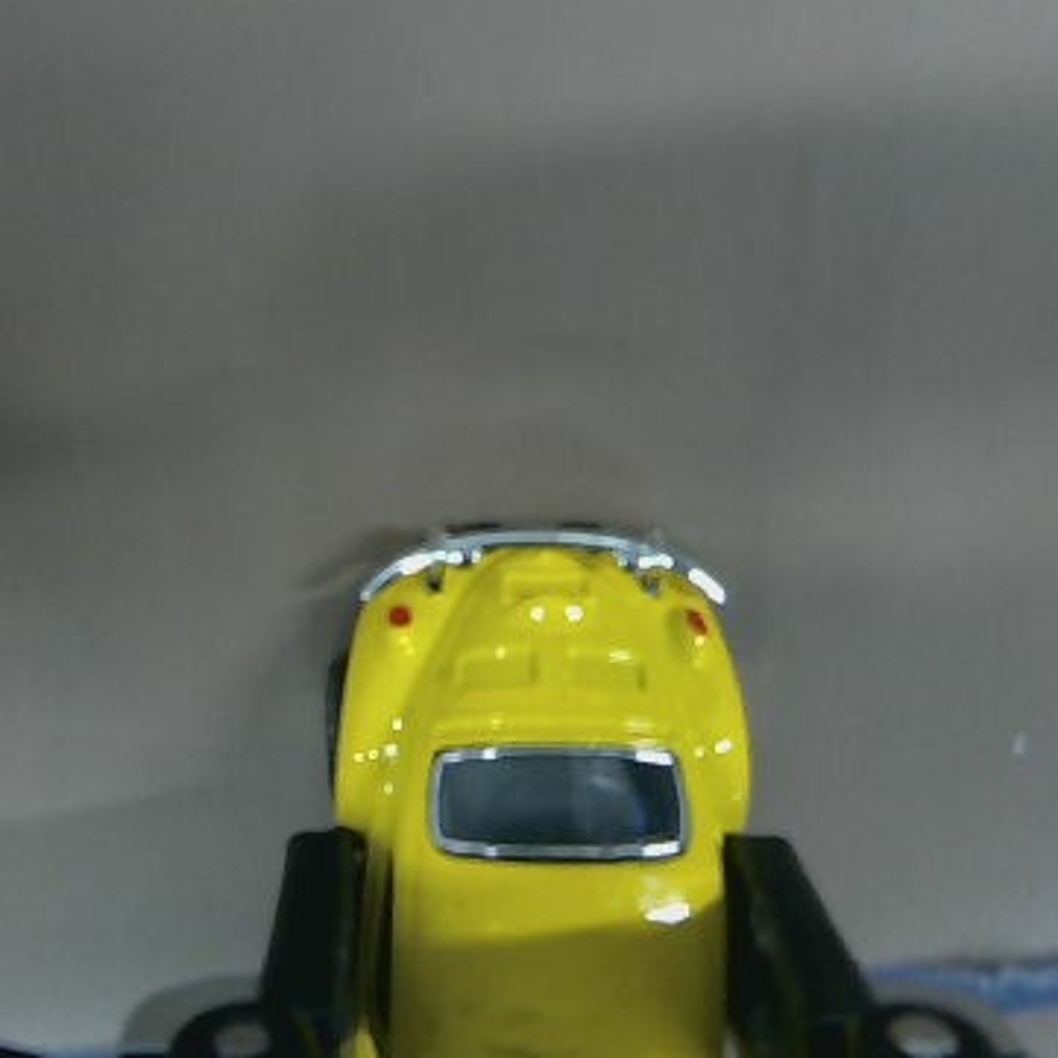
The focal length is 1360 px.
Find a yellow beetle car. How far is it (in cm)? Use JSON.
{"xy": [537, 851], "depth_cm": 13.4}
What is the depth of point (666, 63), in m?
0.148
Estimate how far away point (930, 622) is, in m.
0.170
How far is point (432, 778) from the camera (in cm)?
13.8
